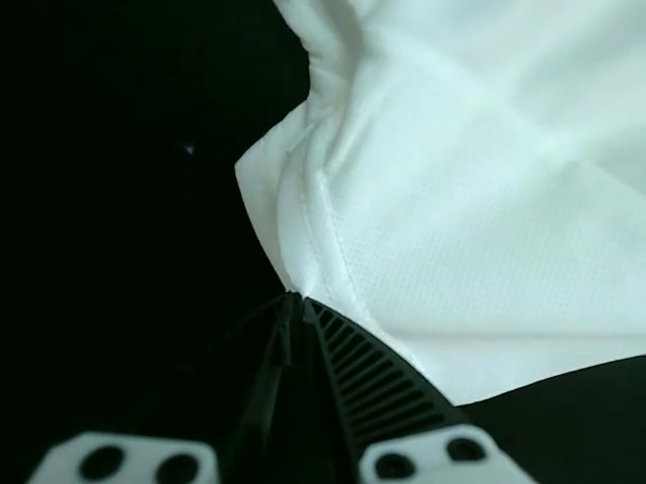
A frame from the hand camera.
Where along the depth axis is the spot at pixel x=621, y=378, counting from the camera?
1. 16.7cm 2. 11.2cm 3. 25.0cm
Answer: 1
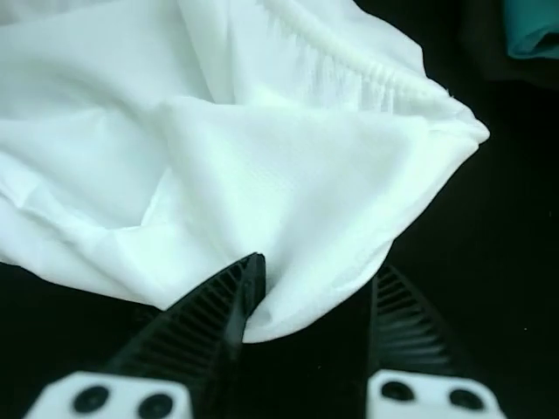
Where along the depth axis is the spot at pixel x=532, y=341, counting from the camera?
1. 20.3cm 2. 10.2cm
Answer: 1
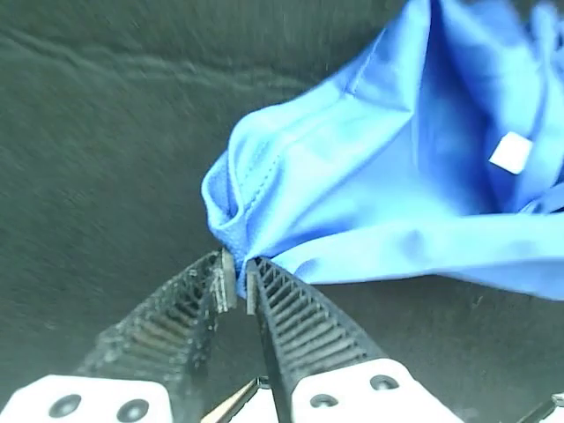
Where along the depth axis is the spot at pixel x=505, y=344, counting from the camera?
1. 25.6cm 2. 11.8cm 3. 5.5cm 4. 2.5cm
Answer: 1
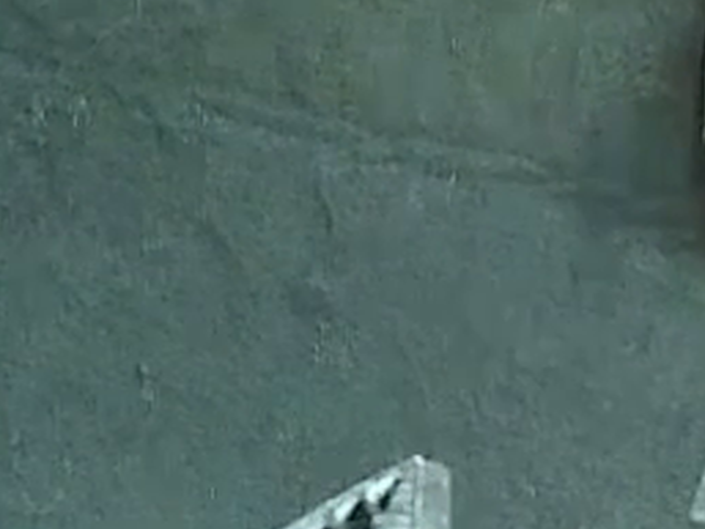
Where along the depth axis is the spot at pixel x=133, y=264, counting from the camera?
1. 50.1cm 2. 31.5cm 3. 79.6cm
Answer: 2
